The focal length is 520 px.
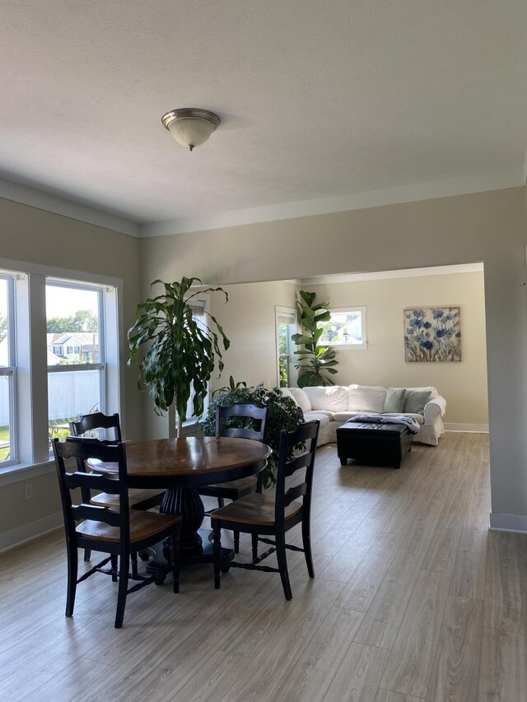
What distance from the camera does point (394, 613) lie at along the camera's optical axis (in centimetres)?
273

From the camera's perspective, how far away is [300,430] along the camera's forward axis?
2.97 meters

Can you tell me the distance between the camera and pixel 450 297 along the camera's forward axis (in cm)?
838

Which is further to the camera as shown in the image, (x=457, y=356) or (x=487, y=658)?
(x=457, y=356)

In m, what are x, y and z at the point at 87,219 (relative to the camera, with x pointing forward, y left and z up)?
(4.61, 1.55, 1.16)

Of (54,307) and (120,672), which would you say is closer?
(120,672)

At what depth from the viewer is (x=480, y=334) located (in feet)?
26.8

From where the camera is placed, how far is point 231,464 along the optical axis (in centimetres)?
291

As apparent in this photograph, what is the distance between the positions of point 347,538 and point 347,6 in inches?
128

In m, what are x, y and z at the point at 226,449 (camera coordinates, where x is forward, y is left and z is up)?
(3.31, 0.23, -0.62)

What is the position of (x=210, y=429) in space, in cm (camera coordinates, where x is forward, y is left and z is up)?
(489, 50, -73)

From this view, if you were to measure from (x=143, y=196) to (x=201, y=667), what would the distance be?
342 centimetres

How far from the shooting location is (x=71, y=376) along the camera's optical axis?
454cm

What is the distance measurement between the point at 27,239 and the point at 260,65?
251 cm

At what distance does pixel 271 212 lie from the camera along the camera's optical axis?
4668 mm

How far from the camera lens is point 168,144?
10.6 feet

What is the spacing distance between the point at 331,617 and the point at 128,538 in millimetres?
1117

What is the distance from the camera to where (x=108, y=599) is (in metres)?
2.97

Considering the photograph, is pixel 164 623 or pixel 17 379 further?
pixel 17 379

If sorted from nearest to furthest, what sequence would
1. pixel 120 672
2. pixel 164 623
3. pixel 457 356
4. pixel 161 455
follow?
pixel 120 672, pixel 164 623, pixel 161 455, pixel 457 356

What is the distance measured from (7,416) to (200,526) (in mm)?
1704

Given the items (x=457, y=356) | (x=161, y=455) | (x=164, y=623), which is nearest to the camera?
(x=164, y=623)

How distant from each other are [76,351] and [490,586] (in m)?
3.60
